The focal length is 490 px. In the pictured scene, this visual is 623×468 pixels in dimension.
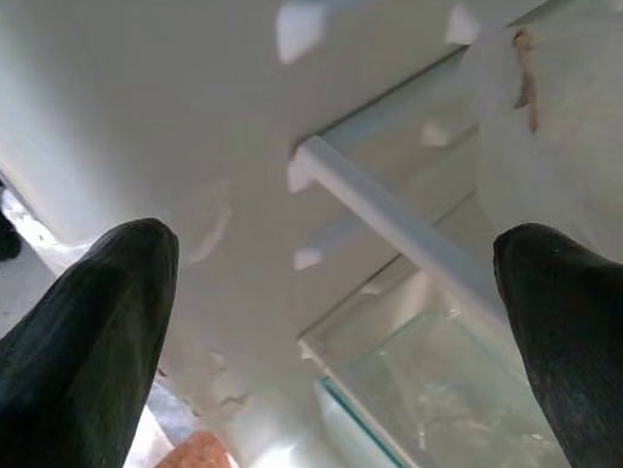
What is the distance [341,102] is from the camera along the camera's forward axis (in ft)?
0.600

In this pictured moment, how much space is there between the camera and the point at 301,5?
14.1 centimetres

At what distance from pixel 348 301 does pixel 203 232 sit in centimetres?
18.0

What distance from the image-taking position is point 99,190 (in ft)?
0.463

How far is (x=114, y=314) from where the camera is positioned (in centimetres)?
6.8

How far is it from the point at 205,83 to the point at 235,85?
11 mm

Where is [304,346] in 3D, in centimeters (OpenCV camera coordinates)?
(-0.4, 7.4, 32.7)

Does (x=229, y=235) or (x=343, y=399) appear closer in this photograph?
(x=229, y=235)

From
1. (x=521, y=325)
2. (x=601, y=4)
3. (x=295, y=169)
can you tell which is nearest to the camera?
(x=521, y=325)

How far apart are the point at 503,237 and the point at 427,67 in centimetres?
12.4

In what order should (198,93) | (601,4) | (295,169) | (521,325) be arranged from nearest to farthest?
(521,325)
(198,93)
(295,169)
(601,4)

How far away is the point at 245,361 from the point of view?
30.1 cm

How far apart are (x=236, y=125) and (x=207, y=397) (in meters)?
0.202

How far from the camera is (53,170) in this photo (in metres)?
0.128

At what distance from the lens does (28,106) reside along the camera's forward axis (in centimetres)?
11.2

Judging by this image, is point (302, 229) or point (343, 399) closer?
point (302, 229)

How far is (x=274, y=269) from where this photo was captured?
9.53 inches

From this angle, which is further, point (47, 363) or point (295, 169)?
point (295, 169)

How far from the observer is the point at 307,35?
150 mm

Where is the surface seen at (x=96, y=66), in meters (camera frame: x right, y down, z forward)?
(-0.051, -0.040, 0.115)

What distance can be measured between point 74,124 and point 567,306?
11.6 centimetres

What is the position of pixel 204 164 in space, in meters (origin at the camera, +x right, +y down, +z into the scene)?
(-0.036, -0.023, 0.161)

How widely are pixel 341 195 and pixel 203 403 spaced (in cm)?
19.8
